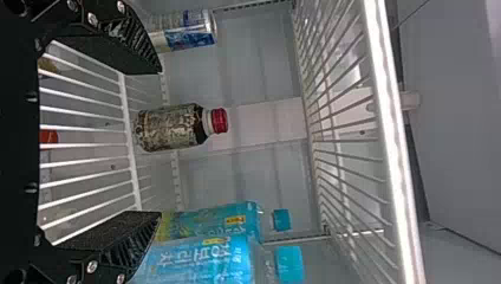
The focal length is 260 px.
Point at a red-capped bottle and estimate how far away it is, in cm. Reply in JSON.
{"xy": [176, 127], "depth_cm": 35.8}
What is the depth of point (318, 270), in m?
0.372
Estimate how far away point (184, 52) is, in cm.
53.9
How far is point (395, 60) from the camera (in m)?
0.506
